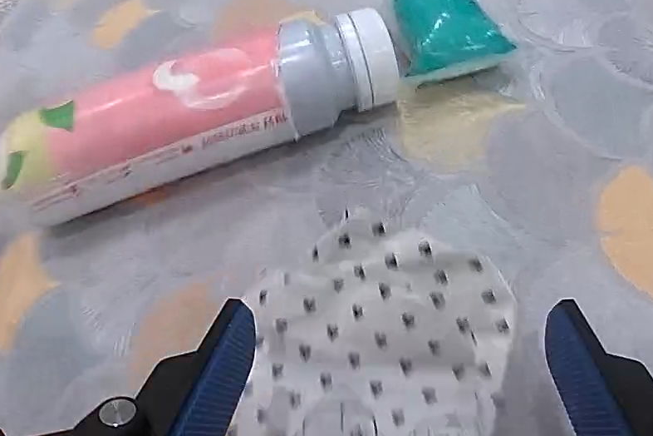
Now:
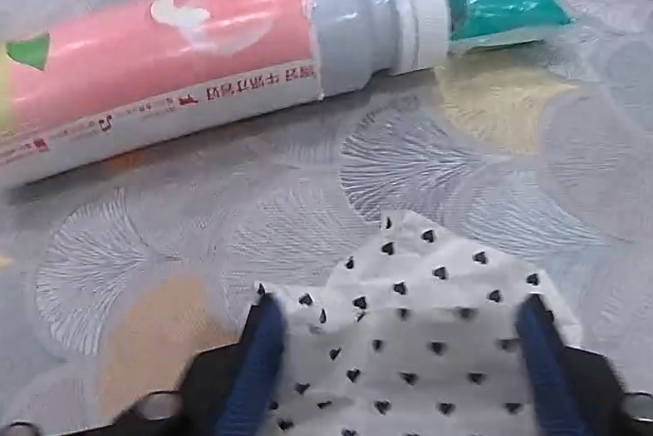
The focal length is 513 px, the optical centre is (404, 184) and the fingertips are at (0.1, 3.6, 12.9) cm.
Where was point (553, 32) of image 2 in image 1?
[501, 59]
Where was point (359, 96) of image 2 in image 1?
[332, 131]
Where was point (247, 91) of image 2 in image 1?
[235, 138]
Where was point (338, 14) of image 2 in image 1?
[302, 69]
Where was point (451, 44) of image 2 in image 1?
[405, 81]
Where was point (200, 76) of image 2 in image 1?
[196, 129]
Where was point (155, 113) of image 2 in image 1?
[164, 160]
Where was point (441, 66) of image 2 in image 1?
[402, 99]
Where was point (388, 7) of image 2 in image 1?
[343, 59]
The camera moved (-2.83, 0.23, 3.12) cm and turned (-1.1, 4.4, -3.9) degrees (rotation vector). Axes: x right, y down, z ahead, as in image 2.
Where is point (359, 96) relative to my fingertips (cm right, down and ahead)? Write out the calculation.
Match in image 1: (332, 131)
Lens distortion: small
Corrected for the turn = (332, 131) rotated by (1.1, -4.4, 3.9) degrees = (295, 114)
Parallax in x = 295 − 359 = -64 px
Pixels from centre = 295 − 404 = -109 px
Depth = (focal length × move right − pixels from centre × move ahead) ÷ parallax = (513 × (-2.83) − (-109) × 3.12) ÷ (-64) = (-1451.79 − (-340.08)) ÷ (-64) = -1111.71 ÷ (-64) = 17.4 cm
Right of the camera = (x − centre x) × depth ÷ focal length = (359 − 404) × 17.4 ÷ 513 = -1.5 cm
Down from the camera = (y − centre y) × depth ÷ focal length = (96 − 184) × 17.4 ÷ 513 = -3.0 cm
From the fingertips = (right, down, depth) − fingertips = (-1.5, -3.0, 17.4) − (0.1, 3.6, 12.9) = (-1.6, -6.6, 4.5) cm
Would the fingertips close on that exact spot? no
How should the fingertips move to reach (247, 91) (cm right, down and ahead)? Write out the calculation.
Match in image 1: (235, 138)
Lens distortion: small
Corrected for the turn = (235, 138) rotated by (1.1, -4.4, 3.9) degrees = (194, 113)
Parallax in x = 194 − 247 = -53 px
Pixels from centre = 194 − 404 = -210 px
Depth = (focal length × move right − pixels from centre × move ahead) ÷ parallax = (513 × (-2.83) − (-210) × 3.12) ÷ (-53) = (-1451.79 − (-655.2)) ÷ (-53) = -796.59 ÷ (-53) = 15.0 cm
Right of the camera ≈ -4.8 cm
Down from the camera ≈ -2.8 cm
From the fingertips = (right, down, depth) − fingertips = (-4.8, -2.8, 15.0) − (0.1, 3.6, 12.9) = (-4.9, -6.4, 2.1) cm
Would the fingertips close on that exact spot? no
